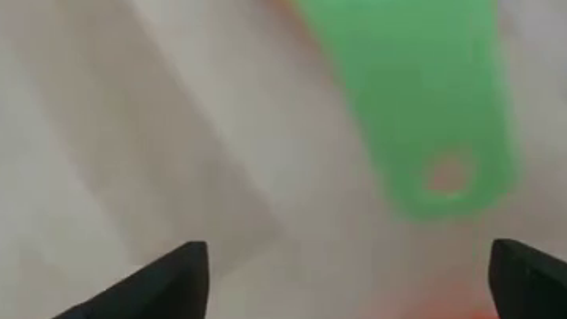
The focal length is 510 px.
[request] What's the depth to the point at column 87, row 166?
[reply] 17.9 cm
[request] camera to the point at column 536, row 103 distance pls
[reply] 14.9 cm
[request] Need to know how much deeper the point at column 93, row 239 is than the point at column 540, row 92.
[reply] 2.9 cm
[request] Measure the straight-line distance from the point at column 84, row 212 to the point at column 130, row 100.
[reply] 4.2 cm
